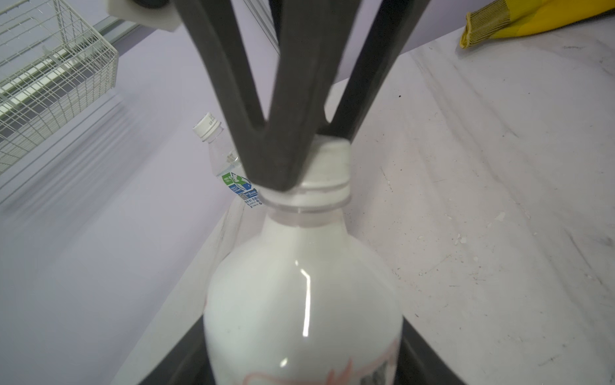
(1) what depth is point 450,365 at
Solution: about 16.3 cm
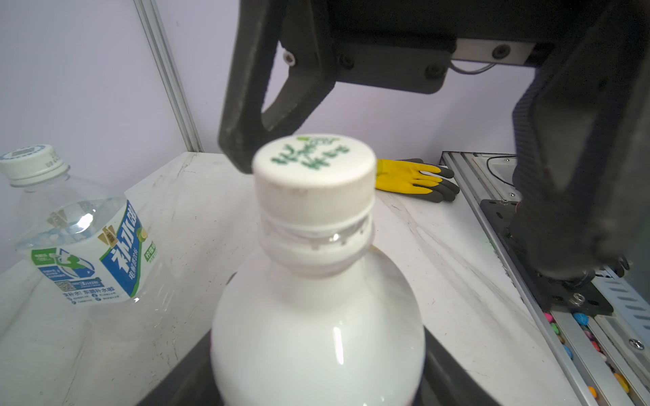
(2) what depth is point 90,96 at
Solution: about 44.8 cm
